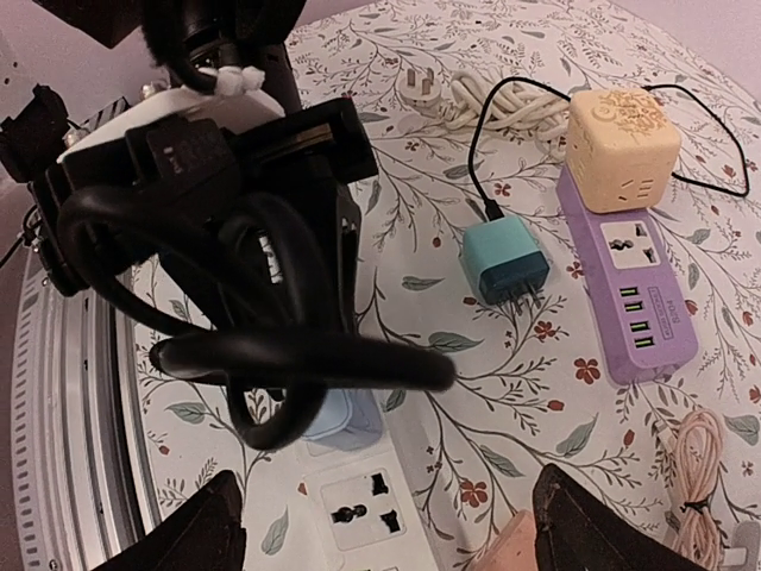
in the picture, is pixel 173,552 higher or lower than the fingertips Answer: lower
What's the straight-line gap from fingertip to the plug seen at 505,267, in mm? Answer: 163 millimetres
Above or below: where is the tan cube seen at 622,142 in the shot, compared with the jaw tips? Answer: above
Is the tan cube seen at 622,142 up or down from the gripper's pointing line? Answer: up
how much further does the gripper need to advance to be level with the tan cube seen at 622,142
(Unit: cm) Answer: 13.1 centimetres
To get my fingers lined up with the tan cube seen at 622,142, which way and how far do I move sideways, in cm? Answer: 12.7 centimetres right
